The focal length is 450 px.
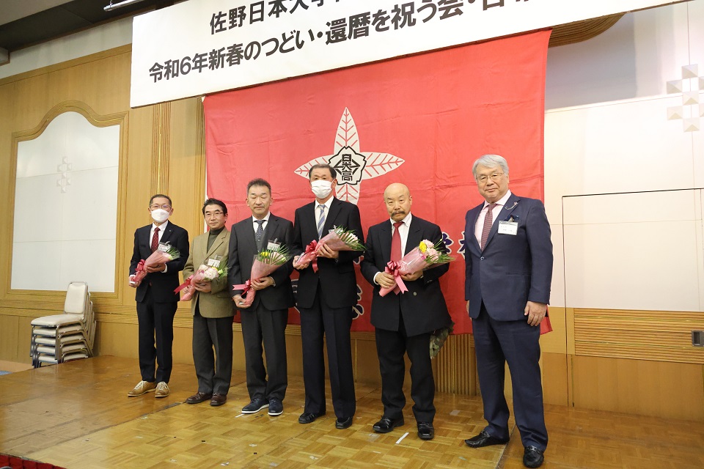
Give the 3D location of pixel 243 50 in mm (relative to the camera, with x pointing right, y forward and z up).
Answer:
(-929, 3902, 1577)

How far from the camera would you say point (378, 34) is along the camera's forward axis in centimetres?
338

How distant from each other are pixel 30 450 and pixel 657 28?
4.88 m

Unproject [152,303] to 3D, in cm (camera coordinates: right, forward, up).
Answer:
(-162, 369, -56)

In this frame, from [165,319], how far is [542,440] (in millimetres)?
2846

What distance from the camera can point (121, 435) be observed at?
9.18 ft

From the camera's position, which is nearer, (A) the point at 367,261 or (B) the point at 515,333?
(B) the point at 515,333

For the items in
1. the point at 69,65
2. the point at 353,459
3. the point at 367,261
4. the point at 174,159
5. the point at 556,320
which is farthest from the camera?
the point at 69,65

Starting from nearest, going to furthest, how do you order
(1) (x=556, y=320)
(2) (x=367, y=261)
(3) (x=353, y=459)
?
(3) (x=353, y=459) < (2) (x=367, y=261) < (1) (x=556, y=320)

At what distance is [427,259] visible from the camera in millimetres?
2545

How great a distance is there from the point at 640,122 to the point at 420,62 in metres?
1.64

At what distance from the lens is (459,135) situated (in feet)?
10.8

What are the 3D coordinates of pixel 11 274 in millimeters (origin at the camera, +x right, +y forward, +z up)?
(-4840, 6457, -568)

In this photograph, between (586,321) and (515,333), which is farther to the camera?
(586,321)

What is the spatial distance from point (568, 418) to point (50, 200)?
6667mm

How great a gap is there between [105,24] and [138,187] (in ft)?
7.57

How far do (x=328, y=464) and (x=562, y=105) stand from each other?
299 cm

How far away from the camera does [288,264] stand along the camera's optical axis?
3.17m

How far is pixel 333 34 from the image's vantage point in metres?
3.56

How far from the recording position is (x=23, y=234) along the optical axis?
6.43m

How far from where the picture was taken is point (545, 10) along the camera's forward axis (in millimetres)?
2871

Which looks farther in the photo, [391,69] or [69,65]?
[69,65]

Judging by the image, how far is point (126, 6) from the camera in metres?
5.36
